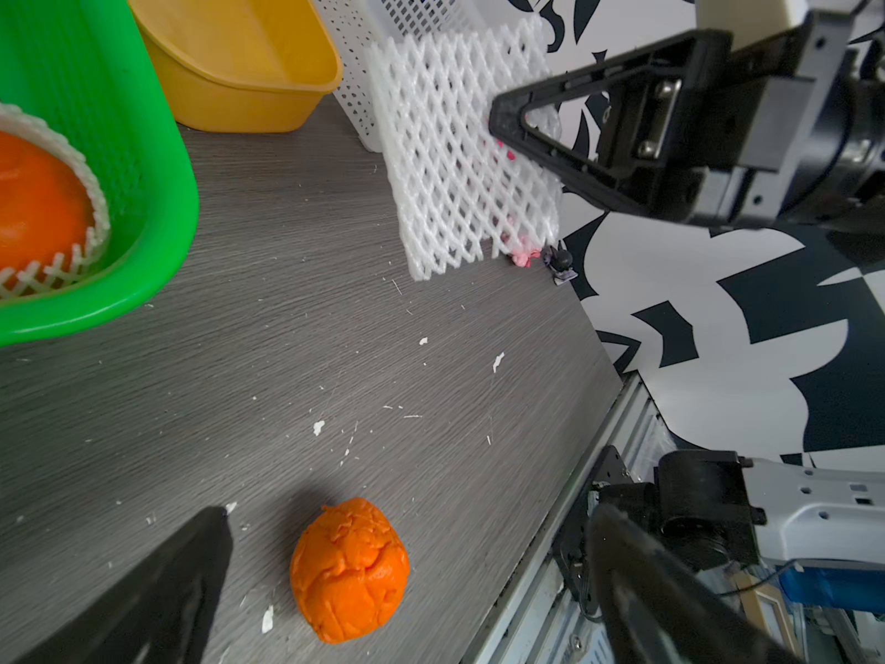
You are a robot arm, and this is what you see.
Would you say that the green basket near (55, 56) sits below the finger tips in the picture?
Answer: no
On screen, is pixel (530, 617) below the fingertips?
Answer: yes
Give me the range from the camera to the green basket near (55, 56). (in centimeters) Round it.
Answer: 20 cm
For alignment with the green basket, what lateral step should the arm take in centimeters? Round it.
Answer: 18 cm to the left
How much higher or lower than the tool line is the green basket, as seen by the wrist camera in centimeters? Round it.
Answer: 12 cm up
